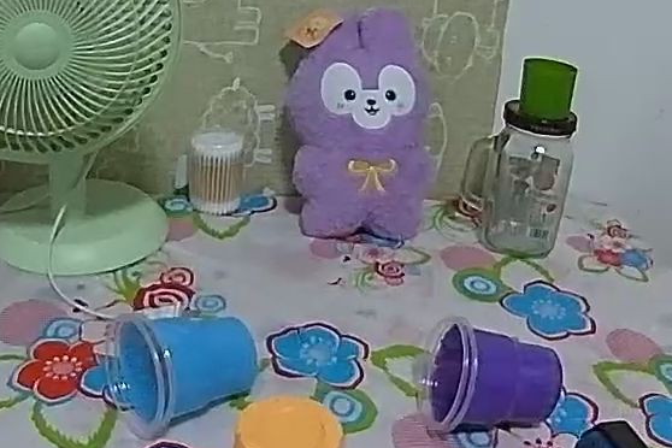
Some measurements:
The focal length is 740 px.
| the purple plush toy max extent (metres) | 0.211 |
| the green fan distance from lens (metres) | 0.500 |
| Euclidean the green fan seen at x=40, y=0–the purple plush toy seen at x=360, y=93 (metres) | 0.320 |
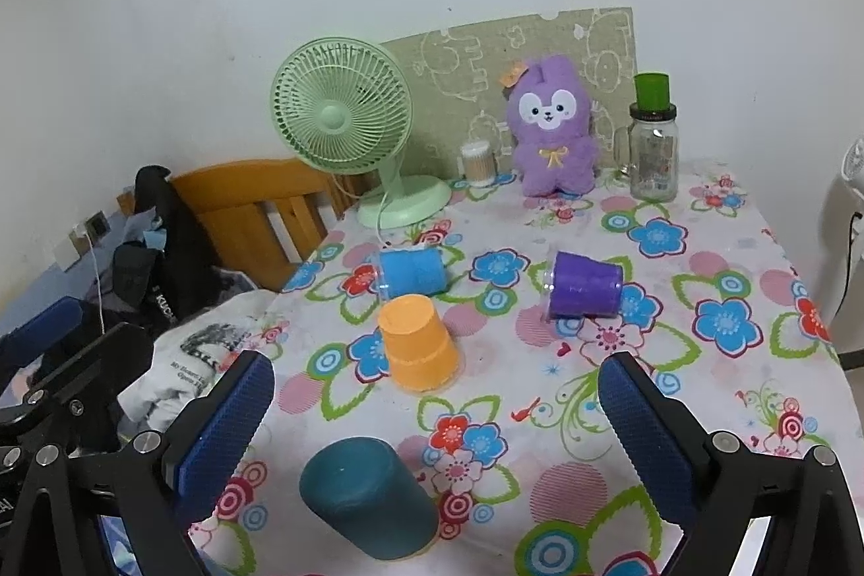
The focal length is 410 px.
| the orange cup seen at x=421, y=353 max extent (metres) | 0.091 |
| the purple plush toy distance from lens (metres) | 0.590 |
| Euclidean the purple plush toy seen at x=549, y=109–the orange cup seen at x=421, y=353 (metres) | 0.431 |
